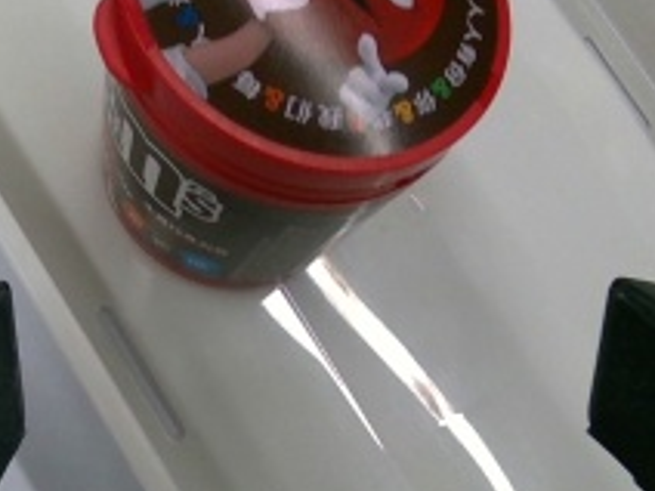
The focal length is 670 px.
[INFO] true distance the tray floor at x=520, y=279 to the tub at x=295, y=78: 11.8cm
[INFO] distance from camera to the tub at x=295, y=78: 9.6cm
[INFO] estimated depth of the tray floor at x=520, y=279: 19.4cm
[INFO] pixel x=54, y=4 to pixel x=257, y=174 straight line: 10.6cm
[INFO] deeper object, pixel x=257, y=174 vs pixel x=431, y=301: pixel x=431, y=301
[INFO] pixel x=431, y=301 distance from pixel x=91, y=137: 9.8cm
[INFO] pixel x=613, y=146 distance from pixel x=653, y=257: 3.6cm
